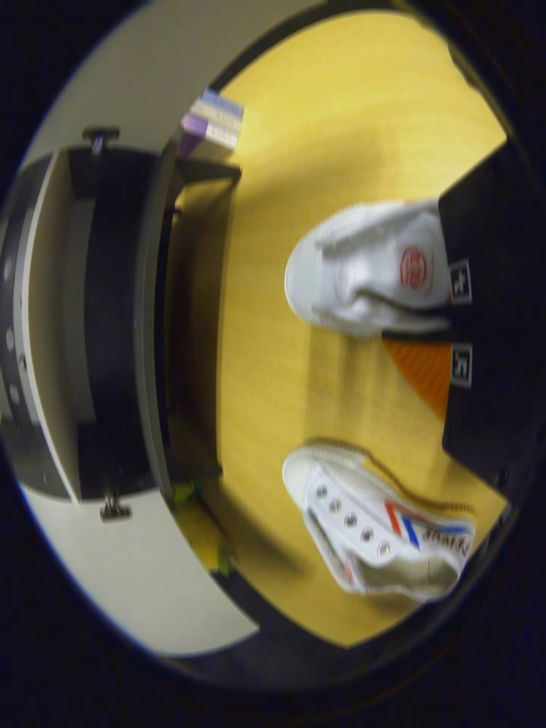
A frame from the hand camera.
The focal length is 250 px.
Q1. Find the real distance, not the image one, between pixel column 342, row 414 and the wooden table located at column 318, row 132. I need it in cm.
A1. 28.6

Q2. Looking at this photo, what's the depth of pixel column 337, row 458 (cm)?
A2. 18.0

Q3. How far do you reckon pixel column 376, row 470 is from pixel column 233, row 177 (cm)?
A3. 38.9

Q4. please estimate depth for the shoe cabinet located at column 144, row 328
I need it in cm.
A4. 21.4

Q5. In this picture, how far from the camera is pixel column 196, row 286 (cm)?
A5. 37.0

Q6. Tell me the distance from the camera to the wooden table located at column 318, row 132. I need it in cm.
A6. 15.9

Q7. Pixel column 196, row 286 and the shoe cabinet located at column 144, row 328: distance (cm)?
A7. 18.2

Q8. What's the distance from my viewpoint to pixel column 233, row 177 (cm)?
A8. 25.6

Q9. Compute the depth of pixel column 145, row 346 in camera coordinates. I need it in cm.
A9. 22.0

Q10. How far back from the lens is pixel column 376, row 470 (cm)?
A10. 16.7

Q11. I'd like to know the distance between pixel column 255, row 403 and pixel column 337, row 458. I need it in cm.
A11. 13.8

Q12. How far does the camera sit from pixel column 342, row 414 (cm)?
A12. 20.1

